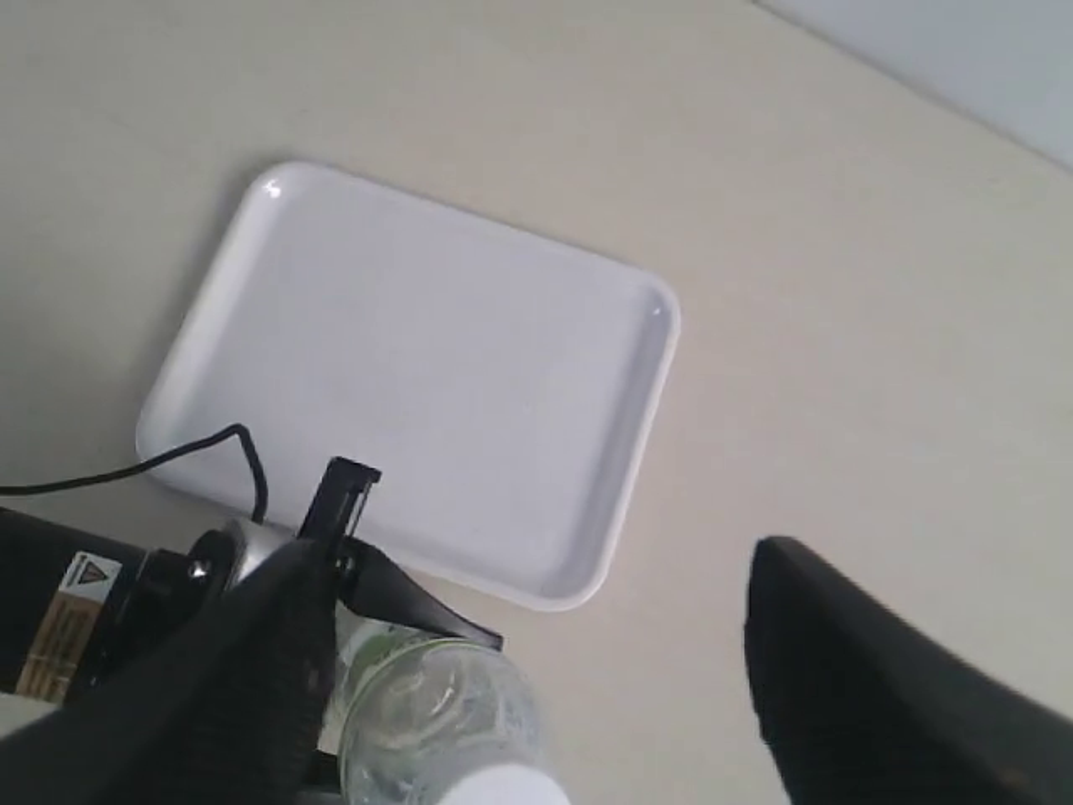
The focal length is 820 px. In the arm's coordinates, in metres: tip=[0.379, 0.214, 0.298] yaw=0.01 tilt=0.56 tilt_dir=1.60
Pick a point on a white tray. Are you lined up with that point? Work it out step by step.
White tray: at (419, 339)
Going straight down, the gripper lands at: (529, 558)
Error right in the picture ≈ -0.064 m
Error up in the picture ≈ 0.119 m
Picture right, in the arm's axes = (cos(yaw), sin(yaw)) = (cos(0.01), sin(0.01)) = (1.000, 0.010)
Picture up, in the arm's axes = (-sin(yaw), cos(yaw)) = (-0.010, 1.000)
Move = error right × picture right + error up × picture up = -0.064 × (1.000, 0.010) + 0.119 × (-0.010, 1.000) = (-0.065, 0.118) m
Goal = tip + move = (0.379, 0.214) + (-0.065, 0.118) = (0.314, 0.332) m
Length of the move = √((-0.065)² + 0.118²) = 0.135 m
Lined up (within 0.02 m)? 0.135 ≥ 0.02, so no
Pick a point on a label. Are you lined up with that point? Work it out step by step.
Label: at (64, 629)
Going straight down, the gripper lands at: (529, 558)
Error right in the picture ≈ -0.151 m
Error up in the picture ≈ -0.021 m
Picture right, in the arm's axes = (cos(yaw), sin(yaw)) = (cos(0.01), sin(0.01)) = (1.000, 0.010)
Picture up, in the arm's axes = (-sin(yaw), cos(yaw)) = (-0.010, 1.000)
Move = error right × picture right + error up × picture up = -0.151 × (1.000, 0.010) + (-0.021) × (-0.010, 1.000) = (-0.151, -0.023) m
Goal = tip + move = (0.379, 0.214) + (-0.151, -0.023) = (0.228, 0.191) m
Length of the move = √((-0.151)² + (-0.023)²) = 0.153 m
Lined up (within 0.02 m)? 0.153 ≥ 0.02, so no
